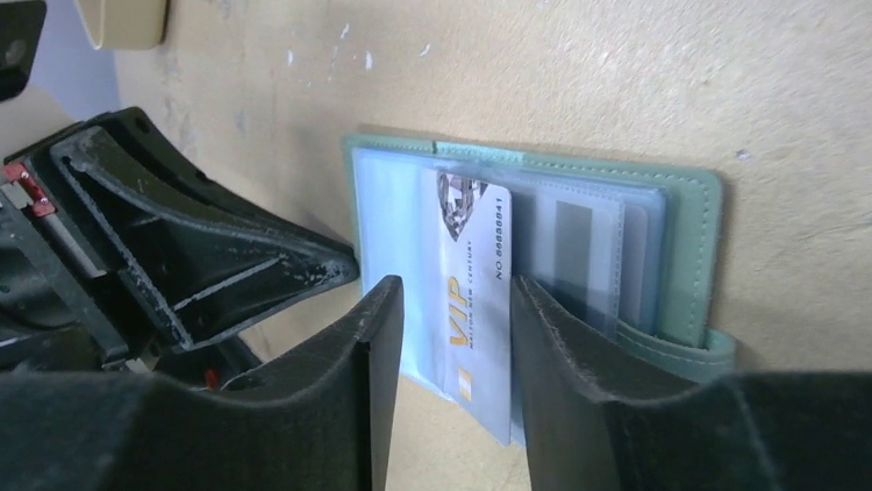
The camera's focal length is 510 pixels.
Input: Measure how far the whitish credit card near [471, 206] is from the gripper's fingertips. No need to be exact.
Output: 0.03 meters, roughly.
